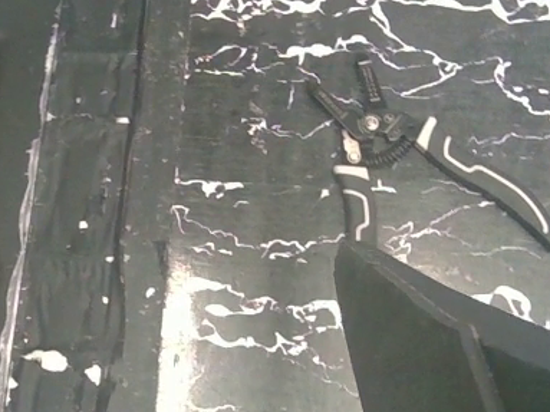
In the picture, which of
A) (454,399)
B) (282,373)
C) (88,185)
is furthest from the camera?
(88,185)

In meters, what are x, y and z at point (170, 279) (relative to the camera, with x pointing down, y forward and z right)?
(0.047, 0.400, -0.069)

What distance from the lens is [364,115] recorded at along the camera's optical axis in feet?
1.334

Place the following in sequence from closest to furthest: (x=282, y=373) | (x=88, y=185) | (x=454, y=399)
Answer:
(x=454, y=399)
(x=282, y=373)
(x=88, y=185)

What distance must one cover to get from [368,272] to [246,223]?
27.6cm

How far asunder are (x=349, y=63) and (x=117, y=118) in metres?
0.162

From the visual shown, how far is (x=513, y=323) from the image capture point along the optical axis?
10.1 cm

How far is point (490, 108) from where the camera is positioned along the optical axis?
16.18 inches

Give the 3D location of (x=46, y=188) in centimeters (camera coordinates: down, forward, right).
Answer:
(-1.2, 41.4, -15.8)

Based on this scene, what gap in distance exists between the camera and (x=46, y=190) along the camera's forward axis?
1.356 feet

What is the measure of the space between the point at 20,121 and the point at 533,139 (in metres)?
0.338

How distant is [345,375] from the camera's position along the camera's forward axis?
15.16 inches

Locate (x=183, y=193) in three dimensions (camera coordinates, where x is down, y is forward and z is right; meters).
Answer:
(-0.009, 0.410, -0.062)

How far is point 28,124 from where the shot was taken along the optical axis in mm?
421

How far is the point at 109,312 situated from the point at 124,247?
0.043 m

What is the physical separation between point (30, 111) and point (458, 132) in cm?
28.8

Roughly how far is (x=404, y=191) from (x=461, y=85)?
0.078 metres

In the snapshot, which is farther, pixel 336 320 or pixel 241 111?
pixel 241 111

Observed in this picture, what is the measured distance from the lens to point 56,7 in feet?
1.435

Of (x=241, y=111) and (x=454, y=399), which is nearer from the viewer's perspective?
(x=454, y=399)

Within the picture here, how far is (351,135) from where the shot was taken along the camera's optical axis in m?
0.404

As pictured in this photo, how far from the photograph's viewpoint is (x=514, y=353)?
0.085 meters

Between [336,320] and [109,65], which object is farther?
[109,65]
